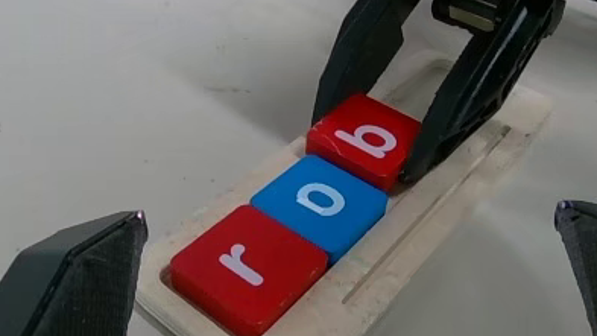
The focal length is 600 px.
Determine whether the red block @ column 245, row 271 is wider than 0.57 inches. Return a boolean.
true

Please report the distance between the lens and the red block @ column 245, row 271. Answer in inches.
The camera sees the red block @ column 245, row 271 at a depth of 6.1 inches.

